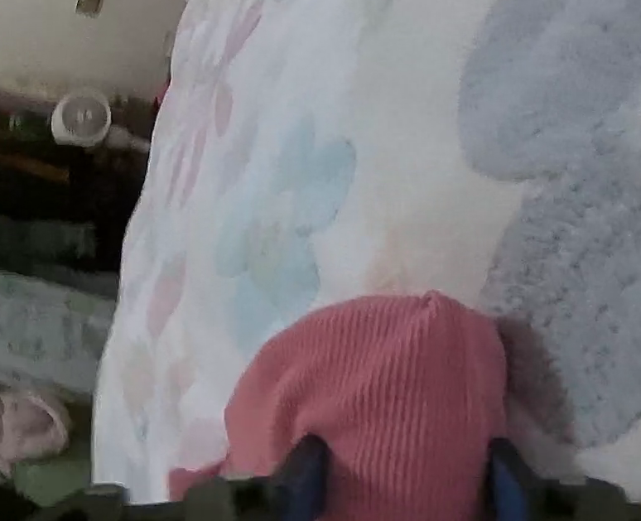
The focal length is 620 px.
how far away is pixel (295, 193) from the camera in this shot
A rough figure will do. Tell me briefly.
About 314 mm.
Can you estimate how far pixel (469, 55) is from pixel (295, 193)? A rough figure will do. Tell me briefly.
Straight line: 142 mm.
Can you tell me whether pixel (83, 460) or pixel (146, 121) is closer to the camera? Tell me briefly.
Closer: pixel (83, 460)
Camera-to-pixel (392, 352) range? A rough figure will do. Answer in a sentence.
It's 124 mm away.
